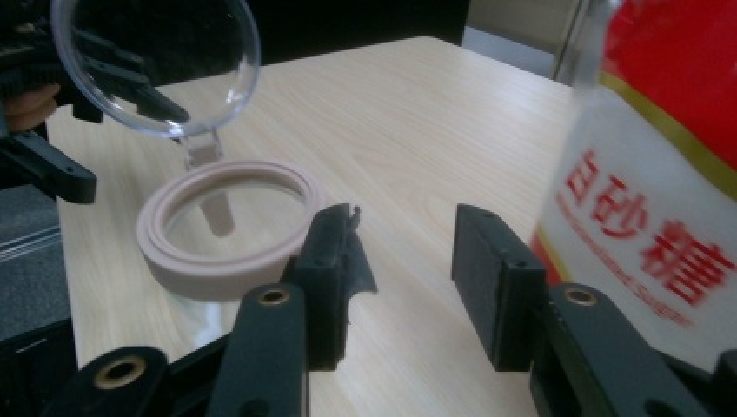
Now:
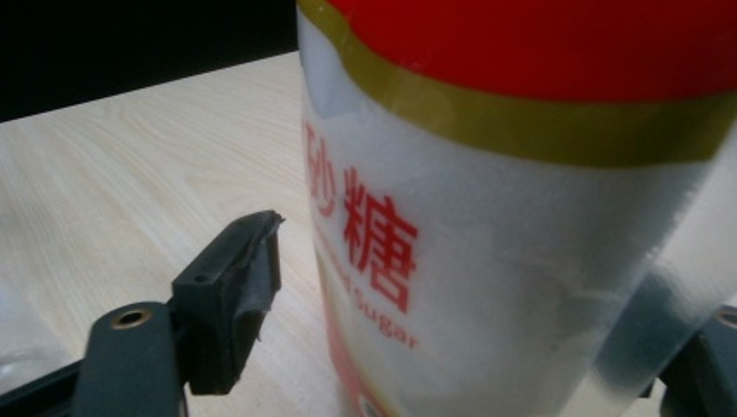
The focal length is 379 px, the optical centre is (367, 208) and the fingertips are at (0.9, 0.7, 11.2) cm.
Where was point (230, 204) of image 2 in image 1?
[398, 185]
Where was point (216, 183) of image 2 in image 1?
[380, 164]
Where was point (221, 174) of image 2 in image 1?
[383, 157]
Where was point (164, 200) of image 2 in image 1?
[342, 173]
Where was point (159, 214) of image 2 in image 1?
[342, 185]
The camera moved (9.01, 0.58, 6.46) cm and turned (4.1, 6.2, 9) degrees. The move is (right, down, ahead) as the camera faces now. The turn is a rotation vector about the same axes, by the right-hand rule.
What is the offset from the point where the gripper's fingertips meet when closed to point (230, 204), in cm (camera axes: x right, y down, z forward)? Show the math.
Same point in image 1: (398, 185)
Lens distortion: small
With the camera's turn undone = (398, 185) rotated by (-4.1, -6.2, -9) degrees = (355, 211)
Shift in x = 355 − 230 = 125 px
Pixels from centre = 355 − 367 = -12 px
Depth = (focal length × move right − pixels from centre × move ahead) / shift = (379 × 9.01 − (-12) × 6.46) / 125 = (3414.79 − (-77.52)) / 125 = 3492.31 / 125 = 27.9 cm
Right of the camera = (x − centre x) × depth / focal length = (230 − 367) × 27.9 / 379 = -10.1 cm
Down from the camera = (y − centre y) × depth / focal length = (204 − 208) × 27.9 / 379 = -0.3 cm
From the fingertips = (right, down, depth) − fingertips = (-10.1, -0.3, 27.9) − (0.9, 0.7, 11.2) = (-11.0, -1.0, 16.7) cm
If I closed now, would that point be between the fingertips? no
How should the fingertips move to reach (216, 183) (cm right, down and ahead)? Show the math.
Same point in image 1: (380, 164)
Lens distortion: small
With the camera's turn undone = (380, 164) rotated by (-4.1, -6.2, -9) degrees = (334, 193)
Shift in x = 334 − 216 = 118 px
Pixels from centre = 334 − 367 = -33 px
Depth = (focal length × move right − pixels from centre × move ahead) / shift = (379 × 9.01 − (-33) × 6.46) / 118 = (3414.79 − (-213.18)) / 118 = 3627.97 / 118 = 30.7 cm
Right of the camera = (x − centre x) × depth / focal length = (216 − 367) × 30.7 / 379 = -12.2 cm
Down from the camera = (y − centre y) × depth / focal length = (183 − 208) × 30.7 / 379 = -2.0 cm
From the fingertips = (right, down, depth) − fingertips = (-12.2, -2.0, 30.7) − (0.9, 0.7, 11.2) = (-13.1, -2.7, 19.5) cm
If I closed now, would that point be between the fingertips? no
